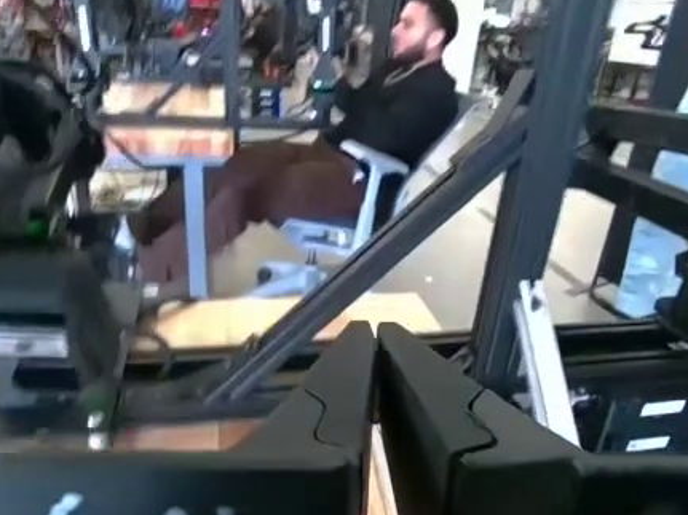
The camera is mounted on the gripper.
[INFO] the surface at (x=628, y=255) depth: 236.0 centimeters
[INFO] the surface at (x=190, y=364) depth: 40.7 centimeters
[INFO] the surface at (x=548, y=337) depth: 37.6 centimeters
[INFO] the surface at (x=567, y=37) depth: 31.2 centimeters
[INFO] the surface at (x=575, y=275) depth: 254.3 centimeters
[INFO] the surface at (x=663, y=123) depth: 51.7 centimeters
